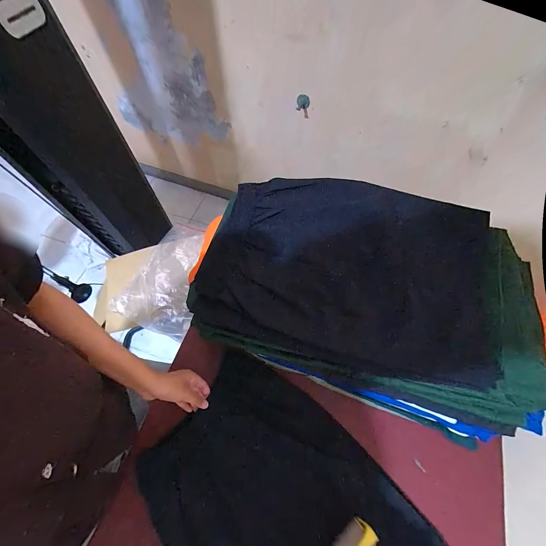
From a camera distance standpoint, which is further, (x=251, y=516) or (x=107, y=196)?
(x=107, y=196)

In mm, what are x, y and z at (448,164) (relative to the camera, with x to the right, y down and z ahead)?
(669, -414, 983)

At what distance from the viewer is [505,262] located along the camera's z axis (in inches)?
17.63

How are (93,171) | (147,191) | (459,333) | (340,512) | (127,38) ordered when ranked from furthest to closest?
(127,38) > (147,191) > (93,171) > (340,512) > (459,333)

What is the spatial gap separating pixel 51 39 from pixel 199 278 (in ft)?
2.674

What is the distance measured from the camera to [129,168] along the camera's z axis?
93.7 cm

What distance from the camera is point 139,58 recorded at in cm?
115.3

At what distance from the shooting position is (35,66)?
583 millimetres

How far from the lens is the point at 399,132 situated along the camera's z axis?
110.1 cm

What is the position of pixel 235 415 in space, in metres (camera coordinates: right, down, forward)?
(-0.074, 0.278, 0.503)

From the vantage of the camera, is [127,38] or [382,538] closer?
[382,538]

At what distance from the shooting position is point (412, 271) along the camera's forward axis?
399mm

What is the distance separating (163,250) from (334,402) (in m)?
0.694

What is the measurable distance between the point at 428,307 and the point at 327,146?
1.158m

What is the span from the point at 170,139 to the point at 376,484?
1589mm

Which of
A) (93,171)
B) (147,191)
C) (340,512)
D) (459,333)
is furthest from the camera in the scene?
(147,191)

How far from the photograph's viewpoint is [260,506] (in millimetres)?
437

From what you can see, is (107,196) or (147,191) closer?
(107,196)

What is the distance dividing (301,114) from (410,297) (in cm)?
97.2

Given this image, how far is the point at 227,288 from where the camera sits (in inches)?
16.55

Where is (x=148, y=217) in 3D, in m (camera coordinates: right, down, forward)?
(-0.489, -0.220, 1.017)

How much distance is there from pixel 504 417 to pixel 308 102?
1.104m

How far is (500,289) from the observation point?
1.349 ft
